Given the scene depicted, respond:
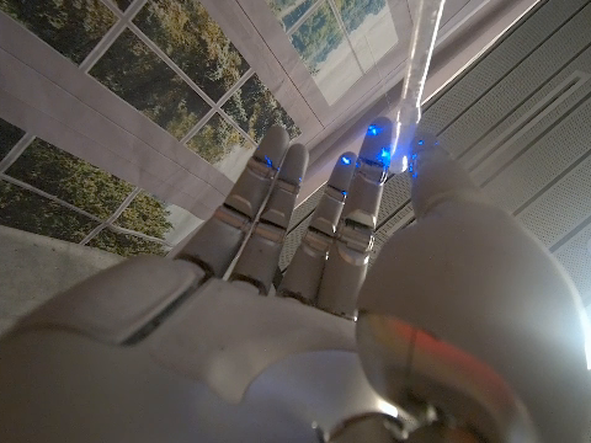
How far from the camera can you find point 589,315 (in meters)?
0.841

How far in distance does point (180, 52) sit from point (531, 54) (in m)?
1.789

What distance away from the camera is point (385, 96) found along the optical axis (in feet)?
2.551

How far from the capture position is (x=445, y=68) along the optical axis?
75.9cm

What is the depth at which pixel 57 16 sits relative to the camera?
50.1cm

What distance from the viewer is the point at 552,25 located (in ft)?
4.498

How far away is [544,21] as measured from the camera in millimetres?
1405

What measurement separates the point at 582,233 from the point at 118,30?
60.50 inches

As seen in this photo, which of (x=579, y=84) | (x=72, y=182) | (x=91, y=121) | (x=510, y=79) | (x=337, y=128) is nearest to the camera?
(x=91, y=121)

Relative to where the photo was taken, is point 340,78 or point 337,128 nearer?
point 340,78

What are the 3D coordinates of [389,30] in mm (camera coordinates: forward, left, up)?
(670, -236, 437)

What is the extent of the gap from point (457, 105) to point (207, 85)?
1481 mm

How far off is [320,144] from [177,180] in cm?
39.8

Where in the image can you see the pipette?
(419, 55)

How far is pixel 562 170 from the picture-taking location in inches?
42.22

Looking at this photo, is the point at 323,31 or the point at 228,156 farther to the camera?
the point at 228,156

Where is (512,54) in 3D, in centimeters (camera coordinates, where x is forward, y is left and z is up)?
(143.9, -123.7, 87.7)

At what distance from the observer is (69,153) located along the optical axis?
63.1 cm
